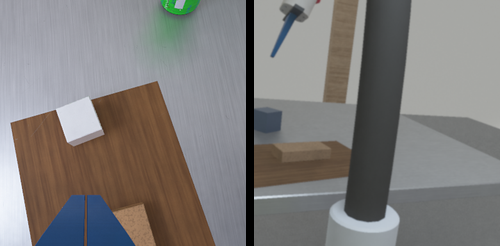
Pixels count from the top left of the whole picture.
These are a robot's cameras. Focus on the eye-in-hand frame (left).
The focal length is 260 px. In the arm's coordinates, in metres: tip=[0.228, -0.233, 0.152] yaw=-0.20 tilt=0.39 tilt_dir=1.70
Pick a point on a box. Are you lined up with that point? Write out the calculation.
Box: at (138, 229)
Where the gripper would land: (106, 185)
Error right in the image ≈ 0.035 m
Error up in the image ≈ -0.043 m
Image right, in the arm's axes = (cos(yaw), sin(yaw)) = (cos(-0.20), sin(-0.20)) = (0.980, -0.199)
Image up, in the arm's axes = (-sin(yaw), cos(yaw)) = (0.199, 0.980)
Move = error right · image right + error up · image up = 0.035 · (0.980, -0.199) + (-0.043) · (0.199, 0.980) = (0.026, -0.049) m
Target = tip + move = (0.228, -0.233) + (0.026, -0.049) = (0.254, -0.282) m
Length of the move = √(0.026² + (-0.049)²) = 0.055 m
Lined up (within 0.02 m)? 0.055 ≥ 0.02, so no
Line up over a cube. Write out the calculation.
Cube: at (79, 121)
Where the gripper would land: (106, 185)
Error right in the image ≈ -0.028 m
Error up in the image ≈ 0.071 m
Image right, in the arm's axes = (cos(yaw), sin(yaw)) = (cos(-0.20), sin(-0.20)) = (0.980, -0.199)
Image up, in the arm's axes = (-sin(yaw), cos(yaw)) = (0.199, 0.980)
Move = error right · image right + error up · image up = -0.028 · (0.980, -0.199) + 0.071 · (0.199, 0.980) = (-0.013, 0.075) m
Target = tip + move = (0.228, -0.233) + (-0.013, 0.075) = (0.215, -0.158) m
Length of the move = √((-0.013)² + 0.075²) = 0.076 m
Lined up before moving (within 0.02 m)? 0.076 ≥ 0.02, so no
